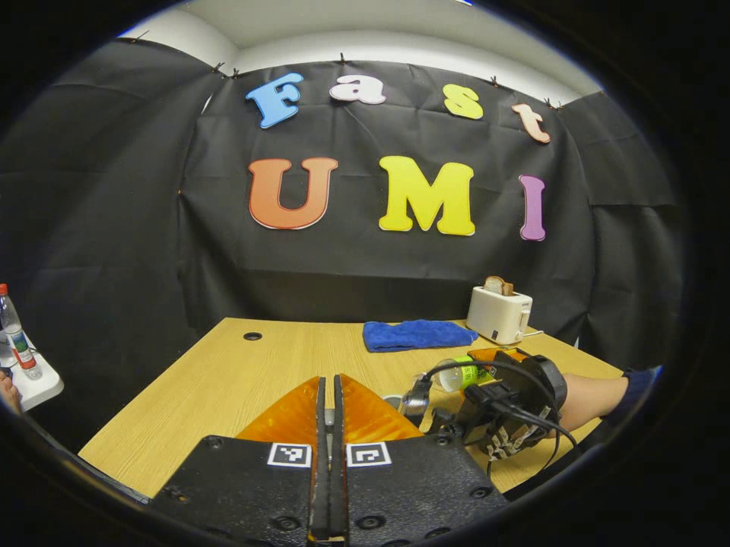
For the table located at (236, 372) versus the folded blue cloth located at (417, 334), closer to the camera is the table.
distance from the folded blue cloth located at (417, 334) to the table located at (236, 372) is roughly 464 millimeters
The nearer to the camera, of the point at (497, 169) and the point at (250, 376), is the point at (250, 376).
